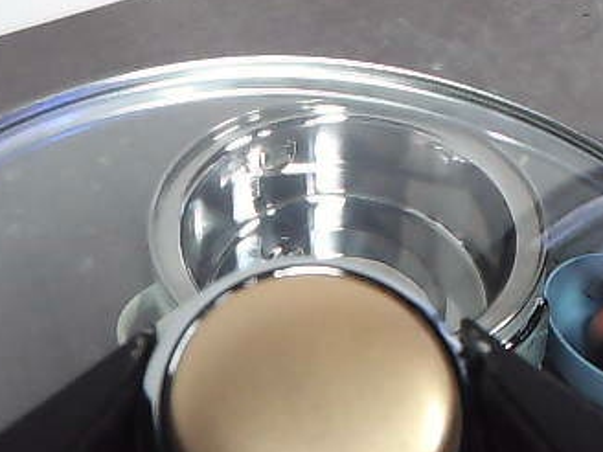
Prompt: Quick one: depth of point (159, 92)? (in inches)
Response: 8.6 inches

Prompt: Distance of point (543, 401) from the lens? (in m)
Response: 0.102 meters

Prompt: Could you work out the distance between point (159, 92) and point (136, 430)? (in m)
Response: 0.126 meters

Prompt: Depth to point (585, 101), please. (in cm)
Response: 76.7 centimeters

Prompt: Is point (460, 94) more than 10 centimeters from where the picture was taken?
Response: Yes

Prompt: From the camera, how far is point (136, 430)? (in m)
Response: 0.109 meters

